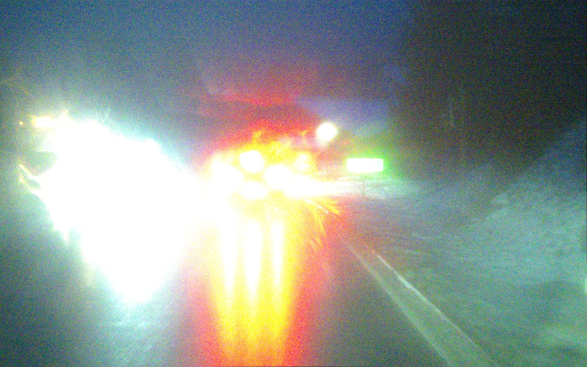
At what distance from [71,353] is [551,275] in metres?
8.97

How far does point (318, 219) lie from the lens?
32.1 meters

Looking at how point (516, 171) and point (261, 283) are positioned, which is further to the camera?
point (261, 283)

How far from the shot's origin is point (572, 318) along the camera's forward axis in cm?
1154

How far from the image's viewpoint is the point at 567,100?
2341cm

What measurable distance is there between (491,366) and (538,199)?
44.6 ft

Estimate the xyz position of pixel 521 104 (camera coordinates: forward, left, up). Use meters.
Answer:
(25.13, -5.51, 1.79)

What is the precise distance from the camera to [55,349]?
8636mm

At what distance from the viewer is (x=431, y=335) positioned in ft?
30.3

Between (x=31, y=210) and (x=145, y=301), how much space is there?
18.9 metres

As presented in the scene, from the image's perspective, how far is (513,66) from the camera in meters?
25.9

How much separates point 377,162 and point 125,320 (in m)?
22.1

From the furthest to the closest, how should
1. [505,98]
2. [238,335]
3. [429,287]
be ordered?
[505,98] > [429,287] > [238,335]

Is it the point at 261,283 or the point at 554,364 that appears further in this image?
the point at 261,283

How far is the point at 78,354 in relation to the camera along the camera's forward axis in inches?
334

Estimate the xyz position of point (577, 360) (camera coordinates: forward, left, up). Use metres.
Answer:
(7.84, -2.14, -1.34)

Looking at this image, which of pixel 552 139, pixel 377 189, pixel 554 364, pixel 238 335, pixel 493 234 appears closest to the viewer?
pixel 554 364

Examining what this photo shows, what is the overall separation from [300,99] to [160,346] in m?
31.3

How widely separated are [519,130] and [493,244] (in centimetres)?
950

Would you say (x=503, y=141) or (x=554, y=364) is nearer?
(x=554, y=364)

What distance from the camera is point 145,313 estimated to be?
34.4 ft

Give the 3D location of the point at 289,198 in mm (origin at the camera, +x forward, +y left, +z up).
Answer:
(29327, 71, -515)

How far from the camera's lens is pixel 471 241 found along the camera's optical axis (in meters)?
19.2
